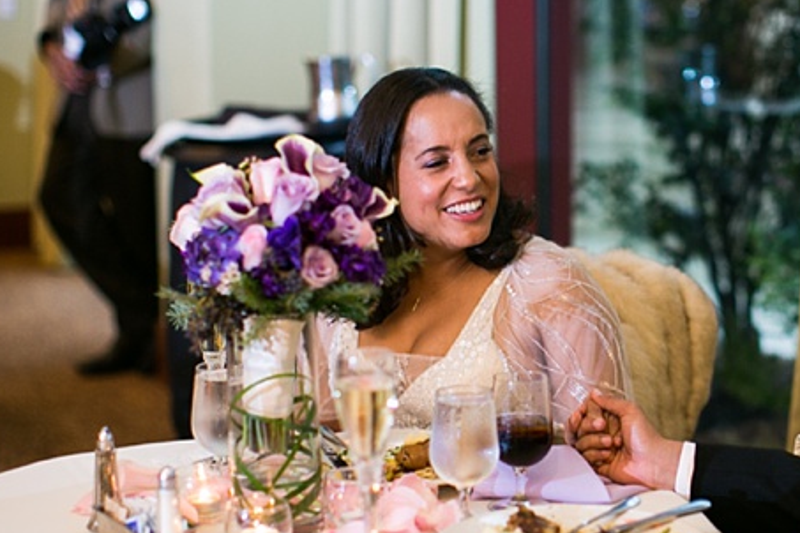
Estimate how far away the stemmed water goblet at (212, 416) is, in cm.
196.6
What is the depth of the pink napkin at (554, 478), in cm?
210.5
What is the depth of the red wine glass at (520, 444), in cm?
195.1
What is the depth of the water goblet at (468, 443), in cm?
179.6
